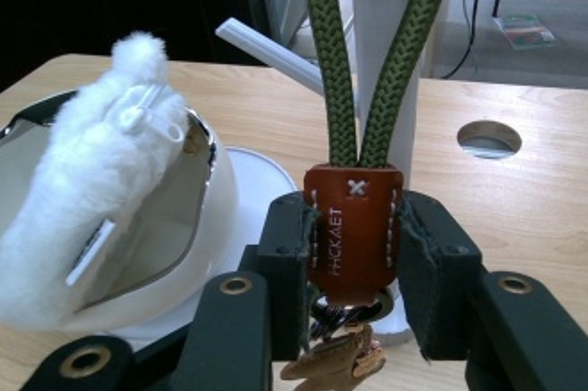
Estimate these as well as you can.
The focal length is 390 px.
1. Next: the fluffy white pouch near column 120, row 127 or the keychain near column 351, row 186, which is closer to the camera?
The keychain is the nearer one.
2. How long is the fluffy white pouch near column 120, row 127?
It's about 0.124 m long.
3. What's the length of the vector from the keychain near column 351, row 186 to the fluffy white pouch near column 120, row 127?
I'd say 0.098 m.
